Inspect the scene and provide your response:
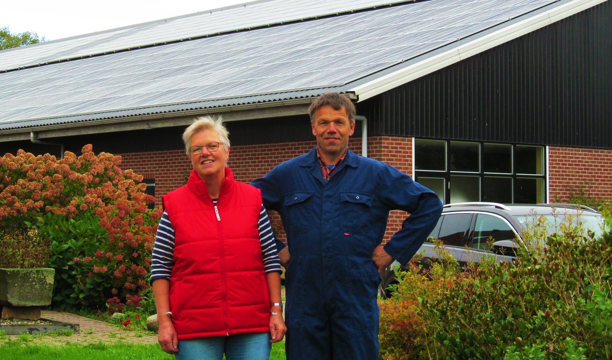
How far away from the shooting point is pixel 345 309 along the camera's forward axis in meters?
4.12

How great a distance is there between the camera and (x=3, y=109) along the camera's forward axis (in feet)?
73.3

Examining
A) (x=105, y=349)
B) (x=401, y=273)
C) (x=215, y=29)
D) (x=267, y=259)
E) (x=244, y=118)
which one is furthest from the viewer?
(x=215, y=29)

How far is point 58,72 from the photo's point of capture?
27.7m

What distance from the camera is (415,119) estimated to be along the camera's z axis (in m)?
14.6

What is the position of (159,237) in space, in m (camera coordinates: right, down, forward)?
(-0.74, 0.29, 4.05)

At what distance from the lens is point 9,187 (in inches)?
452

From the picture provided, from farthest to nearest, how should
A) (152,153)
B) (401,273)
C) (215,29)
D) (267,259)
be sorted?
1. (215,29)
2. (152,153)
3. (401,273)
4. (267,259)

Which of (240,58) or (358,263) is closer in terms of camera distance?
(358,263)

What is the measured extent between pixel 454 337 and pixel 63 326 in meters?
5.85

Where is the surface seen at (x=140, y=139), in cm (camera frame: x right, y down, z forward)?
(-375, -92, 1811)

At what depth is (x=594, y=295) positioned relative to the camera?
13.6 ft

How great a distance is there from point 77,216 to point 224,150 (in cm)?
837

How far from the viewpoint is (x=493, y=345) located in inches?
181

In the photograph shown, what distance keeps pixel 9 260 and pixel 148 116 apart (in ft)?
21.7

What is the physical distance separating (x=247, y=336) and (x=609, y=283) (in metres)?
2.12

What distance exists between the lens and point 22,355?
755cm

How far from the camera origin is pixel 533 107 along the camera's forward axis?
16625 millimetres

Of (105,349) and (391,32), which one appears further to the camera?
(391,32)

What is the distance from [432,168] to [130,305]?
659cm

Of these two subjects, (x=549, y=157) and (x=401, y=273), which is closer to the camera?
(x=401, y=273)

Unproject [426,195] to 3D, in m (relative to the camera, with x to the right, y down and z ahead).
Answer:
(0.65, 0.08, 4.35)

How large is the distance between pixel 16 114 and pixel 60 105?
55.1 inches
